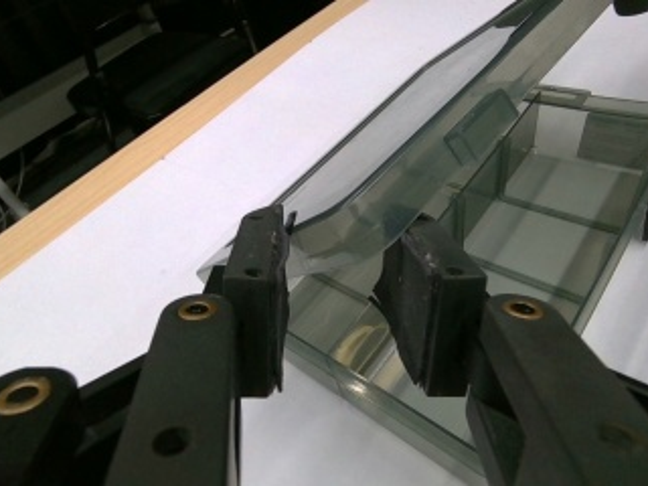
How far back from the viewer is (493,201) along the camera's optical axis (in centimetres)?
24.7

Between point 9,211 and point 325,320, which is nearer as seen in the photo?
point 325,320

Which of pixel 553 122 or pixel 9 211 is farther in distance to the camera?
pixel 9 211

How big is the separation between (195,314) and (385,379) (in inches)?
5.36

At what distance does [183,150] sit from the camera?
36.1cm

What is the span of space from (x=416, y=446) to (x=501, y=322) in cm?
11.7

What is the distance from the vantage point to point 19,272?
11.69 inches

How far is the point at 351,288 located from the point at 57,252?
21.8 centimetres

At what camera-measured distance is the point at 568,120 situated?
0.24 meters

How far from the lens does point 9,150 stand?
4.425 feet

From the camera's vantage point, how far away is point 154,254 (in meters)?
0.28

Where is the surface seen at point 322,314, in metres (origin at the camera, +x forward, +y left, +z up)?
(0.220, 0.001, -0.036)

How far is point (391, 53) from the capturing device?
405 mm

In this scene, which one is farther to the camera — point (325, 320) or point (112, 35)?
point (112, 35)

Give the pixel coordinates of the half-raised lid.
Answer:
[403, 152]

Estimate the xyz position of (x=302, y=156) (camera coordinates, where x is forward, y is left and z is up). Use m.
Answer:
(0.320, 0.016, 0.063)

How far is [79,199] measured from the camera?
1.262 ft

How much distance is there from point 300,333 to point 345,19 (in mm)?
394
